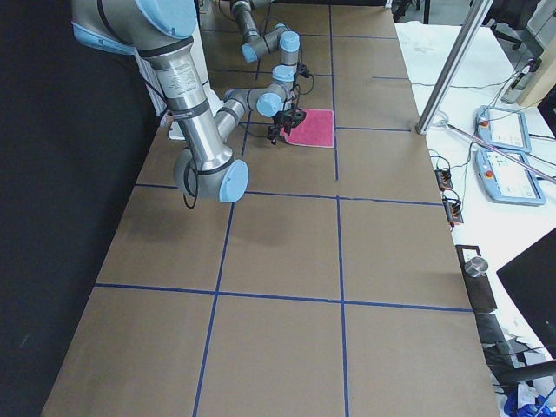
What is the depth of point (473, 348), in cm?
92.6
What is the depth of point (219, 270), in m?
1.063
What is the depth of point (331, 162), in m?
1.345
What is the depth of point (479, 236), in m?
1.256
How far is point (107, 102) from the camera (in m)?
1.176
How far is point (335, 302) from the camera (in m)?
1.002
